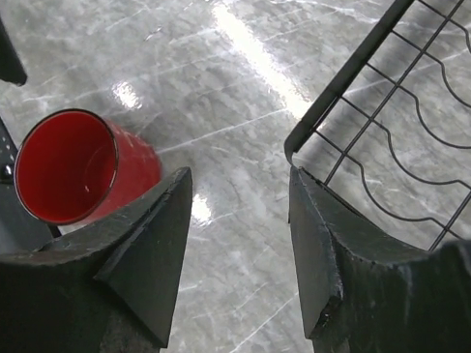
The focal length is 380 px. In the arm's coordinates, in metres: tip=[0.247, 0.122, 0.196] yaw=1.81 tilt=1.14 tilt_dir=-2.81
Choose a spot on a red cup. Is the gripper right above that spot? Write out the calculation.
Red cup: at (82, 166)
Where the gripper would land: (291, 205)
Gap right in the picture: about -0.194 m
Gap up in the picture: about 0.036 m
Picture right, in the arm's axes = (cos(yaw), sin(yaw)) = (cos(1.81), sin(1.81)) = (-0.237, 0.972)
Picture up, in the arm's axes = (-sin(yaw), cos(yaw)) = (-0.972, -0.237)
Move = gap right * picture right + gap up * picture up = -0.194 * (-0.237, 0.972) + 0.036 * (-0.972, -0.237) = (0.011, -0.197) m
Target = tip + move = (0.247, 0.122) + (0.011, -0.197) = (0.258, -0.075) m
Distance to move = sqrt(0.011^2 + (-0.197)^2) = 0.197 m
Lined up (within 0.02 m)? 0.197 >= 0.02, so no
